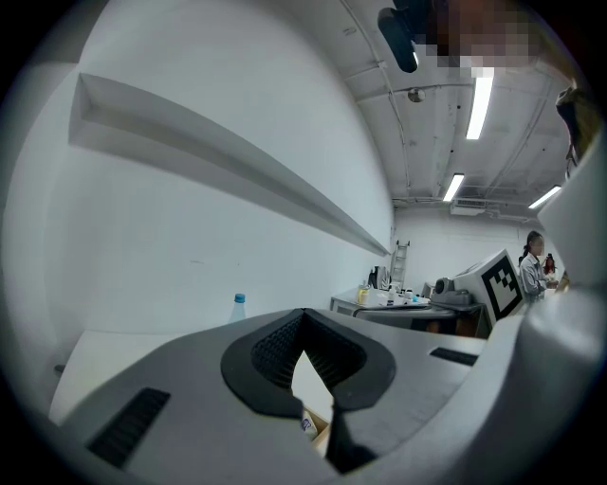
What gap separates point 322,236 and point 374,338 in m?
1.02

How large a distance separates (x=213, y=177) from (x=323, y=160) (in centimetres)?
57.6

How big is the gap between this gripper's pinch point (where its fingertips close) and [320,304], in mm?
1120

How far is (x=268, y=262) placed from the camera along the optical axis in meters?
0.70

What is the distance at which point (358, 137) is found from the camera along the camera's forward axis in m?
1.23

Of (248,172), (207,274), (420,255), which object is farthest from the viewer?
(420,255)

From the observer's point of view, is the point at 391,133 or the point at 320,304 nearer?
the point at 320,304

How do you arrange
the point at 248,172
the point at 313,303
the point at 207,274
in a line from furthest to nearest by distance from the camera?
the point at 313,303 → the point at 248,172 → the point at 207,274

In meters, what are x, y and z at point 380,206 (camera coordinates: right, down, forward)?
(1.234, -0.536, 2.075)

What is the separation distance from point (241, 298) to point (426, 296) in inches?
160.37

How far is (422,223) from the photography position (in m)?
3.39

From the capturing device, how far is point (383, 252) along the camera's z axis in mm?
3221

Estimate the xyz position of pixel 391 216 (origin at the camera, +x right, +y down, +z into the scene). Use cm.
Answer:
(220.0, -58.3, 321.4)

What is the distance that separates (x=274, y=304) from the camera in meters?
0.74

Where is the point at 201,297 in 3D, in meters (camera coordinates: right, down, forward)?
(-0.384, 0.222, 0.456)

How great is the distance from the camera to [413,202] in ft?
10.61

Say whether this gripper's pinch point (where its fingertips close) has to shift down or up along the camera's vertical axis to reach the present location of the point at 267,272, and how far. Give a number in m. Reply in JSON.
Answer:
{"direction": "down", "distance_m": 0.111}

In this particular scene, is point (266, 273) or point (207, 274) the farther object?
point (266, 273)

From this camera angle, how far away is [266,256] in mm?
687

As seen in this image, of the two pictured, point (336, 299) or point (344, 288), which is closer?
point (336, 299)

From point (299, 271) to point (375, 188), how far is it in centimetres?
159.1

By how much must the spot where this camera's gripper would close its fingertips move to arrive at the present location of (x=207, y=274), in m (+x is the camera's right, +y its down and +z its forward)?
(-0.368, 0.077, 0.364)

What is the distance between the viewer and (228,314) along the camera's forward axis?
0.54 metres

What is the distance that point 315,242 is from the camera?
99.4 centimetres

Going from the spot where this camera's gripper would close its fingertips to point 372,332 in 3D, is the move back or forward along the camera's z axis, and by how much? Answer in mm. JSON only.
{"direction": "back", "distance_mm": 45}

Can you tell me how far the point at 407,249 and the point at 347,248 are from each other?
3287 mm

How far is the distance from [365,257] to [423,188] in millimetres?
2701
